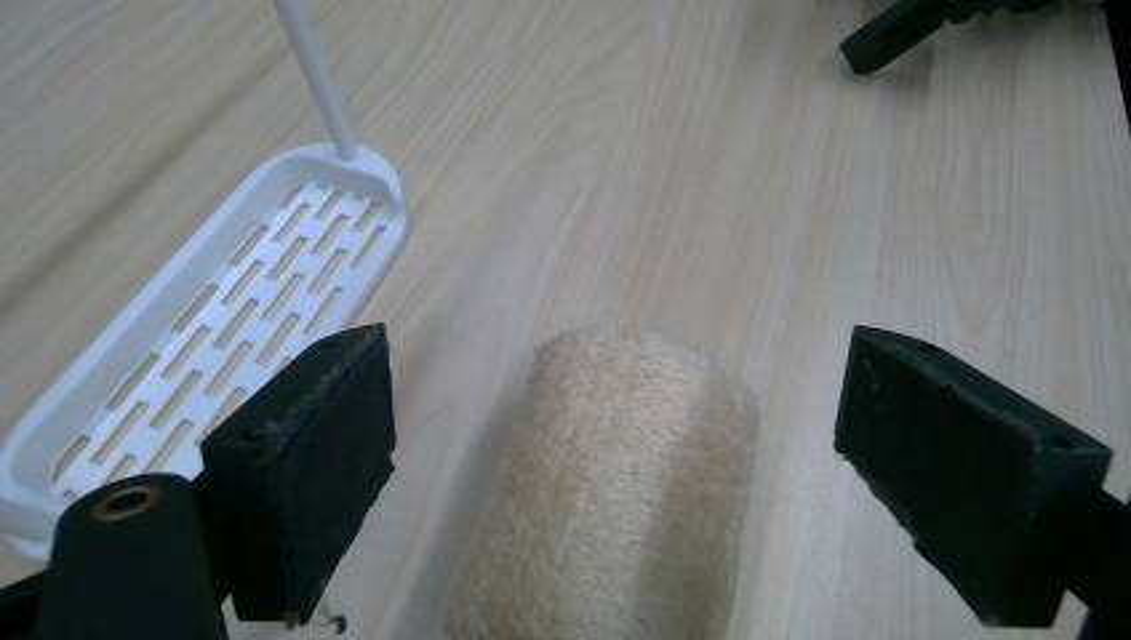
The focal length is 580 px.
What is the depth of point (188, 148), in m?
0.258
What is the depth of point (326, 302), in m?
0.215
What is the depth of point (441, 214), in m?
0.239
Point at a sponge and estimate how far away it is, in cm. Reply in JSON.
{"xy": [598, 558], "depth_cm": 11.5}
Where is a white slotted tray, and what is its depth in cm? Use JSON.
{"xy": [268, 281], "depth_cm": 21.9}
